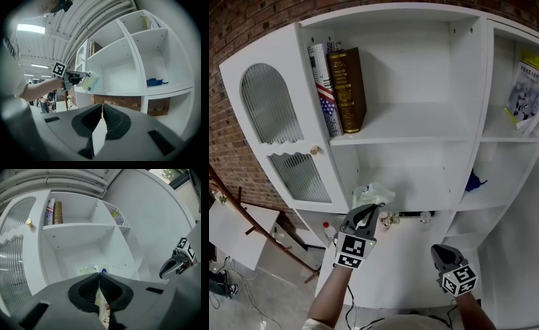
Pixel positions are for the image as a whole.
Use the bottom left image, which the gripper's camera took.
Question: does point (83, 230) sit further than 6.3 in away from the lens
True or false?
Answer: true

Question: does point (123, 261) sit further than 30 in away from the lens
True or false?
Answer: false

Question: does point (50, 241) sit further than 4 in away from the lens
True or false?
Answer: true

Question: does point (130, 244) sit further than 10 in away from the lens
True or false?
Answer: true

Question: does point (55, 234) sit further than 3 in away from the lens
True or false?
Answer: true

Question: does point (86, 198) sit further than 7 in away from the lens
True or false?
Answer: true

